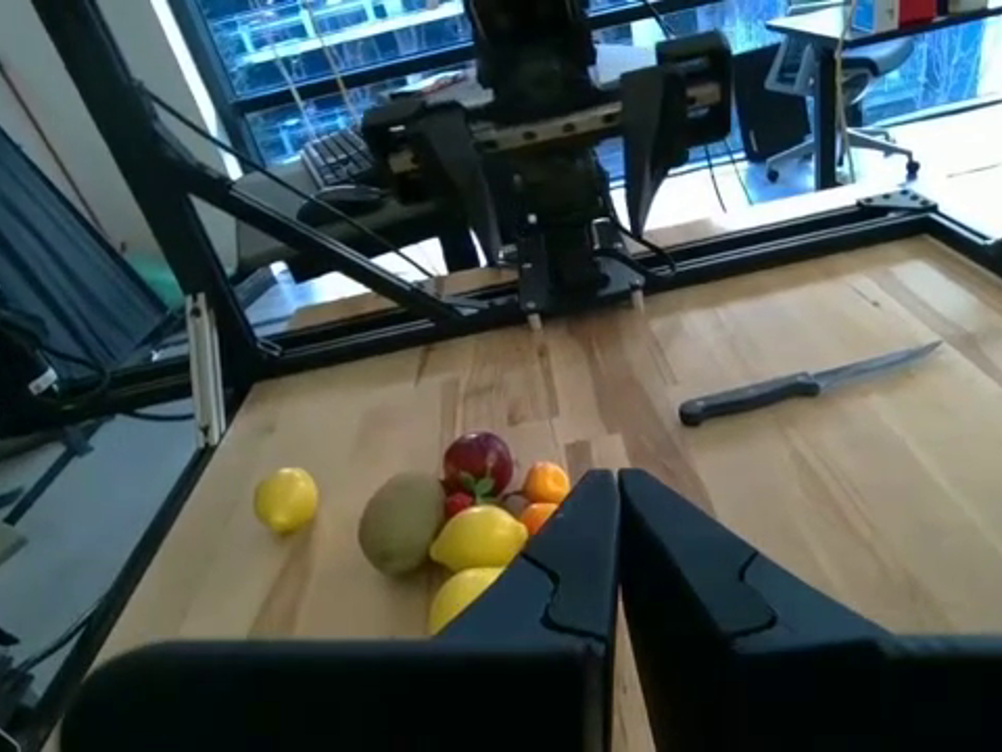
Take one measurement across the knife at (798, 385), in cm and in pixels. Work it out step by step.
True span ≈ 20.4 cm
Edges: (678, 416), (931, 352)
Apparent span = √((931 − 678)² + (416 − 352)²) = 261 px
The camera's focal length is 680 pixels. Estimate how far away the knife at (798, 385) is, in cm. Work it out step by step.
Depth = focal length × true span ÷ apparent span = 680 × 20.4 ÷ 261 = 53.1 cm
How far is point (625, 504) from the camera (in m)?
0.091
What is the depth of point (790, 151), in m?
3.161
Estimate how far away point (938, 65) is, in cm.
325.6
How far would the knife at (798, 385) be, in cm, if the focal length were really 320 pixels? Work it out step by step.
Depth = focal length × true span ÷ apparent span = 320 × 20.4 ÷ 261 = 25.0 cm
